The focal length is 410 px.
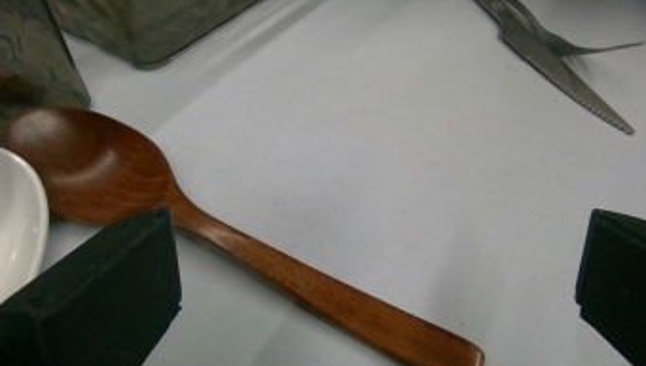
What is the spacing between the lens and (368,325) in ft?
0.41

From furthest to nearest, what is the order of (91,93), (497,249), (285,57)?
(285,57), (91,93), (497,249)

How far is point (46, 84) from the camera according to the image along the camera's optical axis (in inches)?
6.56

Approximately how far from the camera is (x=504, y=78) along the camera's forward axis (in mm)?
226

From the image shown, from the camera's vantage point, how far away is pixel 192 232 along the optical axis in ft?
0.46

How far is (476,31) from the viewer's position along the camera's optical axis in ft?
0.84

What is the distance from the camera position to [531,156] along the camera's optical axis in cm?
18.6

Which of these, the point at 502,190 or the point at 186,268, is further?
the point at 502,190

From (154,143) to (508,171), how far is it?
0.488 feet

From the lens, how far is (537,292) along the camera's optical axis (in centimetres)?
14.1

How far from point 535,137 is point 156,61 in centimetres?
19.0

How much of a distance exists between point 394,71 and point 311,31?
57 mm

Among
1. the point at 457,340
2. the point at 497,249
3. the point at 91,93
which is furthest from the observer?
the point at 91,93

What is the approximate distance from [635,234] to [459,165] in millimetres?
109

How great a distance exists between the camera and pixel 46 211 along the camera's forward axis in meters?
0.13

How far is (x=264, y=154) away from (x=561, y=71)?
178mm

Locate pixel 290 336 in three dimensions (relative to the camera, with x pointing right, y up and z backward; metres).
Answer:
(-0.010, -0.048, -0.127)

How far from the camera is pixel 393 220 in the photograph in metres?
0.16

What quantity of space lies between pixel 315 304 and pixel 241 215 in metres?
0.05

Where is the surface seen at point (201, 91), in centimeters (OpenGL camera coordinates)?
(-5.8, 4.4, -20.1)

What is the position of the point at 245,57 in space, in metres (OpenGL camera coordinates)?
(-0.041, 0.066, -0.221)

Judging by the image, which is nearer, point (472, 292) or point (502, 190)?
point (472, 292)

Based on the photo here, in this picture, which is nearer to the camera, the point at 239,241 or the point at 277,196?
the point at 239,241
